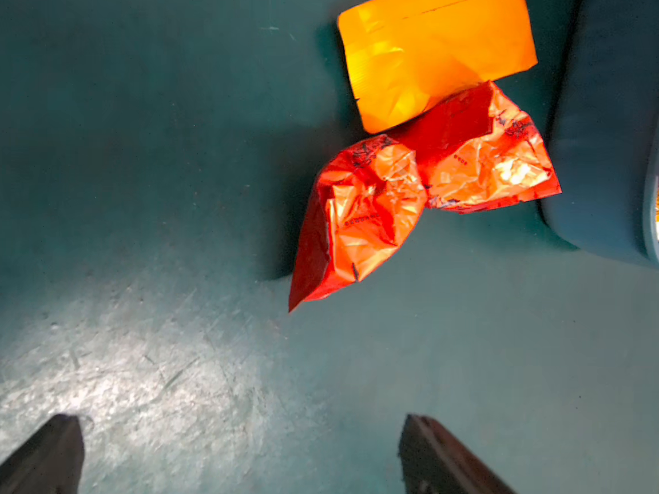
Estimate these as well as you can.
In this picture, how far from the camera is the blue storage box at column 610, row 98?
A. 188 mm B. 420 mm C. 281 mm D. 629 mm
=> C. 281 mm
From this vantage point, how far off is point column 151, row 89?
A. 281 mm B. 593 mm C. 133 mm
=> C. 133 mm
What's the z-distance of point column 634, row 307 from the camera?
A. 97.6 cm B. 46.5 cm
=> B. 46.5 cm
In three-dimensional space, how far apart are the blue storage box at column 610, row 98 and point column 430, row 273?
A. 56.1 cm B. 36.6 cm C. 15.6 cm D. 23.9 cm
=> C. 15.6 cm
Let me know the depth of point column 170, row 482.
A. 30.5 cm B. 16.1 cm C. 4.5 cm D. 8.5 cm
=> B. 16.1 cm
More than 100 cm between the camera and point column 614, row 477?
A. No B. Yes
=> A. No
